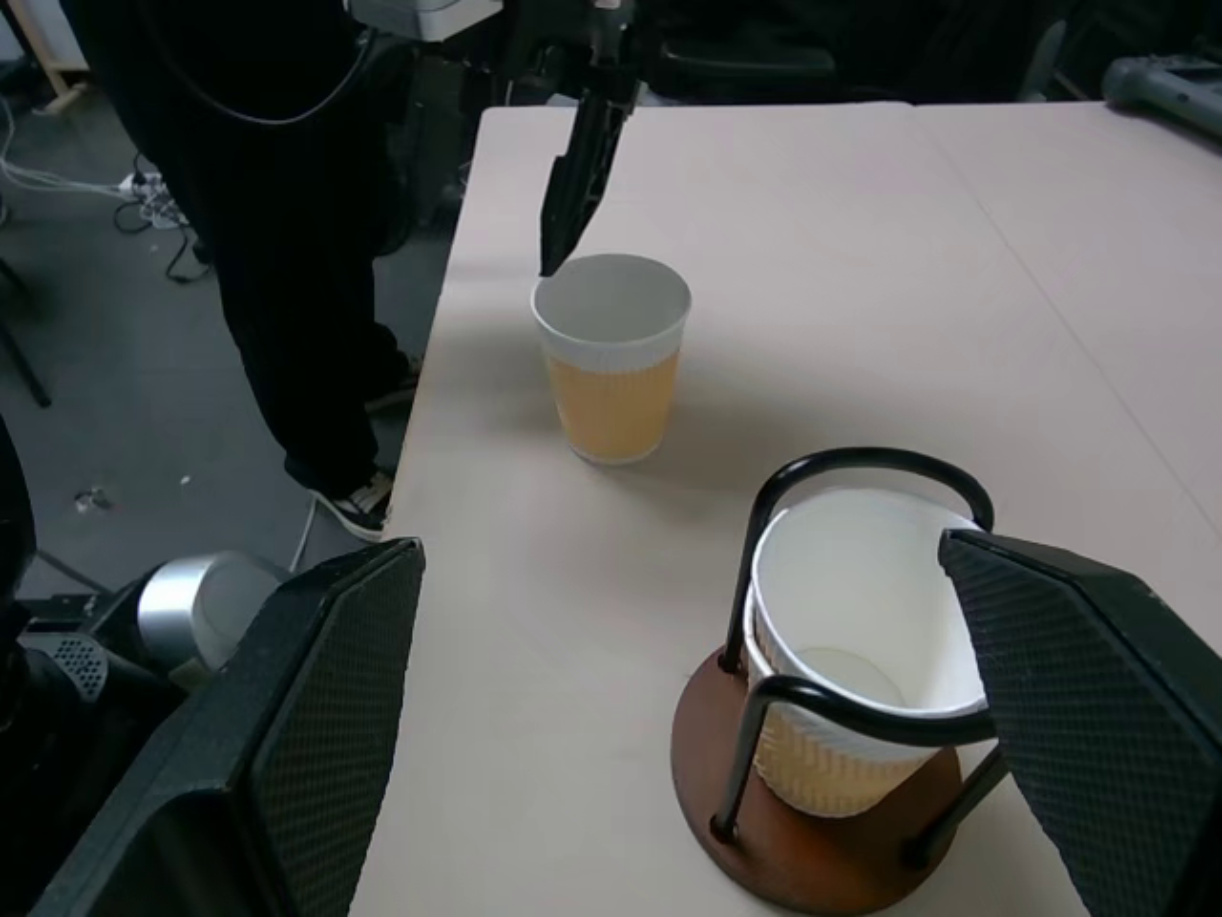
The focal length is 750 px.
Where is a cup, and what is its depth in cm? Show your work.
Position in the image: (613, 310)
Endpoints: (611, 255), (611, 463)
Size in pixels = 463 − 255 = 208 px
True size ≈ 10.4 cm
Depth = focal length × true size / size in pixels = 750 × 10.4 / 208 = 37.5 cm
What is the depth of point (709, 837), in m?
0.261
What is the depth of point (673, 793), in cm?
27.8
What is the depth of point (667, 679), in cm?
31.1
